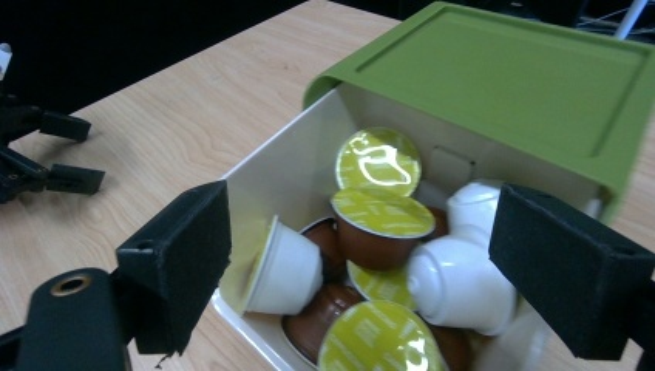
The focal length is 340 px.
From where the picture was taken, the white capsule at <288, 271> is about 15.7 centimeters away.
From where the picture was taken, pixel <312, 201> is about 22.2 centimeters away.
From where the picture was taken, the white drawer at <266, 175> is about 17.6 centimeters away.
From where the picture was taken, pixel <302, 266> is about 16.1 centimeters away.
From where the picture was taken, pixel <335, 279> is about 19.2 centimeters away.
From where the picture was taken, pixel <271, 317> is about 17.8 centimeters away.
